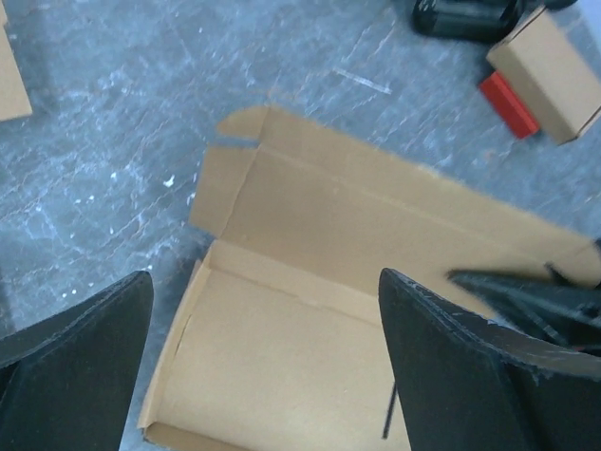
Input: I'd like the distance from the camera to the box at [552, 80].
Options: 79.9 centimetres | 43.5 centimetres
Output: 43.5 centimetres
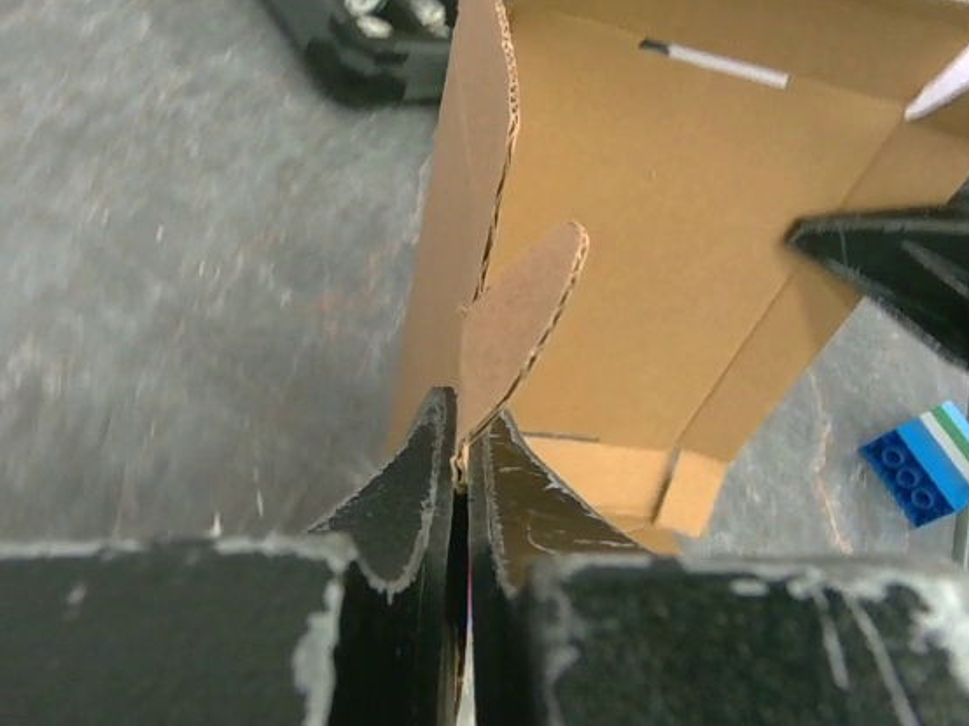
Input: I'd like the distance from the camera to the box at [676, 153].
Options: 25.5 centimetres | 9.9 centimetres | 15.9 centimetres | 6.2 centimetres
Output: 25.5 centimetres
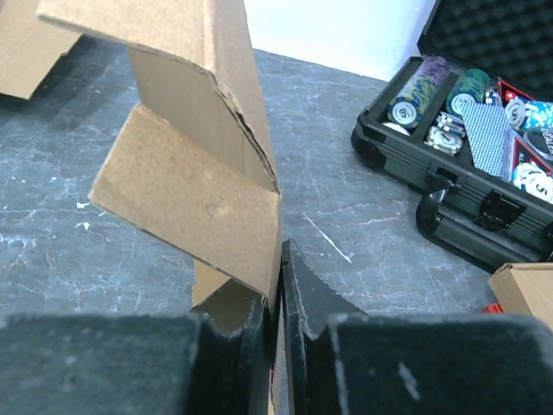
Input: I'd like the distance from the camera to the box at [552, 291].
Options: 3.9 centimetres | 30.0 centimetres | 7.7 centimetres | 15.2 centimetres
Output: 30.0 centimetres
